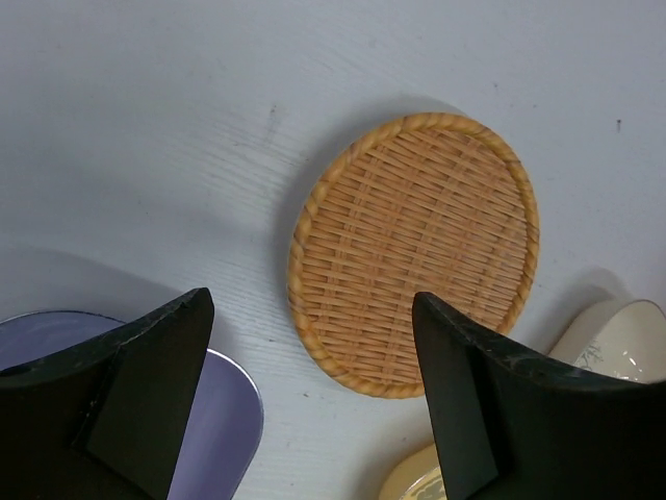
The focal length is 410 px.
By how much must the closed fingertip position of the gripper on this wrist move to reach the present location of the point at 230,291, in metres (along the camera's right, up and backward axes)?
(-0.048, -0.004, -0.081)

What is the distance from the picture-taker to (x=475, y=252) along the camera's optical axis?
10.59 inches

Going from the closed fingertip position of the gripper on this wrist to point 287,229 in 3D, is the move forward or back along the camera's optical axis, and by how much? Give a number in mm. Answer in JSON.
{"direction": "forward", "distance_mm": 85}

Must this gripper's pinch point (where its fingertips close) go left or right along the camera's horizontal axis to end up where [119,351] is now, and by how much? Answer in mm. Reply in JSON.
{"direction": "left", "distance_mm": 40}

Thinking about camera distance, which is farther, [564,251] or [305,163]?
[564,251]

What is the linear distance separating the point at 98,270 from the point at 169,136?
75 millimetres

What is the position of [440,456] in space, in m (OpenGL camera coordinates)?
(0.032, -0.056, -0.113)

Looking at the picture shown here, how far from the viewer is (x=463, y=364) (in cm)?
9.3

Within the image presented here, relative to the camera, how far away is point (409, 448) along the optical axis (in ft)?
1.008

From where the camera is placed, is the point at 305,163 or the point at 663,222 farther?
the point at 663,222

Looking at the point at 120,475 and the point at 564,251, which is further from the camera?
the point at 564,251

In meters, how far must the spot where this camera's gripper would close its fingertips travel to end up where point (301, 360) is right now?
0.119

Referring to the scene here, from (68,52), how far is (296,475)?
0.275 m

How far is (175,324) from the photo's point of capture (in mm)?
115

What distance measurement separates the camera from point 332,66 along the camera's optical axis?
0.223 meters

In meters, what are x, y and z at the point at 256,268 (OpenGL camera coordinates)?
(-0.039, -0.008, -0.233)

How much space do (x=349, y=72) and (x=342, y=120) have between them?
26 millimetres

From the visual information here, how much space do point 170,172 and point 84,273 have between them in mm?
65

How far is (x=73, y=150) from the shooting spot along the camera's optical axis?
0.188 metres

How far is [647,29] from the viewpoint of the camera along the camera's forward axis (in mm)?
302

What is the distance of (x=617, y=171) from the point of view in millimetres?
323

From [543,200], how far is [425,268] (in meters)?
0.118

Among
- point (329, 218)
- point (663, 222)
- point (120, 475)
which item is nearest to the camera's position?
point (120, 475)

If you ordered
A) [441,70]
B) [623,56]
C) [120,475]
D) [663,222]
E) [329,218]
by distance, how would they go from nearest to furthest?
[120,475]
[329,218]
[441,70]
[623,56]
[663,222]

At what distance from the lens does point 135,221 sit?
0.205 meters

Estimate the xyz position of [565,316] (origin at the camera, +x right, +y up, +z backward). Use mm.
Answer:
(201, -52, -339)

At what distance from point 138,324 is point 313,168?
14.8cm
